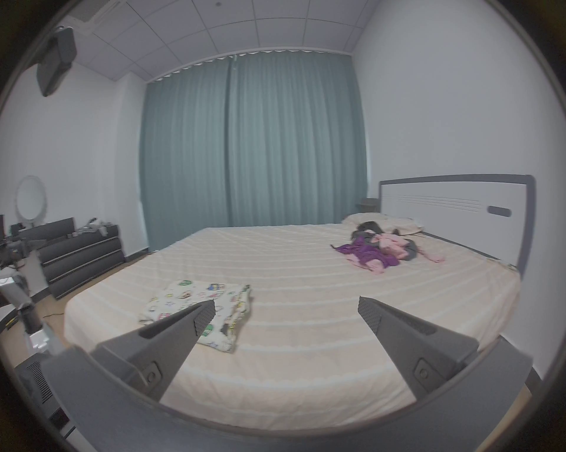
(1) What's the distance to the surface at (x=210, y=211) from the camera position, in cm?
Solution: 183.6 cm.
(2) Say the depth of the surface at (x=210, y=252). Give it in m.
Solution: The surface at (x=210, y=252) sits about 0.847 m away.
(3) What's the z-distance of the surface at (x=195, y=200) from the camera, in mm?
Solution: It's about 1809 mm away.
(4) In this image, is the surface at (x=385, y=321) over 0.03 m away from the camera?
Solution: yes
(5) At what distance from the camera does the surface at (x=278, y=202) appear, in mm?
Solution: Its depth is about 1807 mm.
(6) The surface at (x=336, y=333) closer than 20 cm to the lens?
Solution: no
